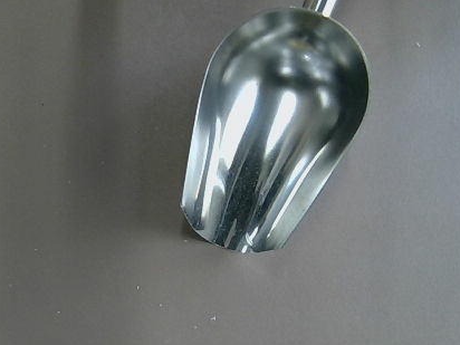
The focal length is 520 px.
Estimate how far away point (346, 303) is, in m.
0.335
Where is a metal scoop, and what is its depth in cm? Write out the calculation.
Pixel: (286, 86)
Opposite edges: (204, 84), (360, 123)
Span in pixels = √((360 − 204)² + (123 − 84)²) = 161 px
Physical span ≈ 9.5 cm
Depth = focal length × physical span / span in pixels = 520 × 9.5 / 161 = 30.7 cm
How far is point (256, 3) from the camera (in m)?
0.349
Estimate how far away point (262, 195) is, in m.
0.317
